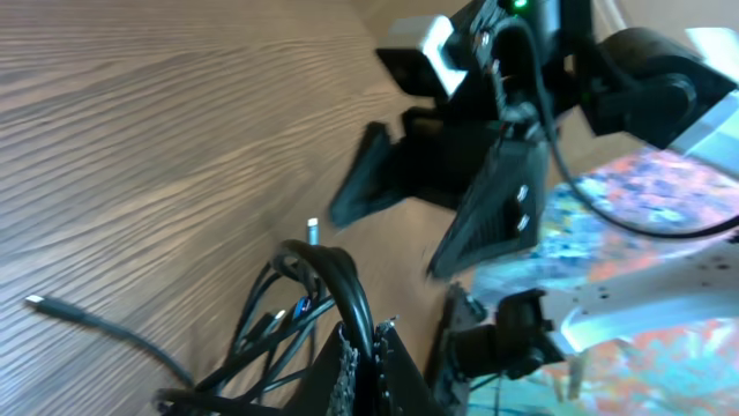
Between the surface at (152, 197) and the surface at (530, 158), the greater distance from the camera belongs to the surface at (152, 197).
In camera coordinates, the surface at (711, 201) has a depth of 84.8 centimetres.
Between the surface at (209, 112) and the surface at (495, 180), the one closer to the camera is the surface at (495, 180).
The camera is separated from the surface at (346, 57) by 74.7 centimetres.
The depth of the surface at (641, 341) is 105.9 centimetres.
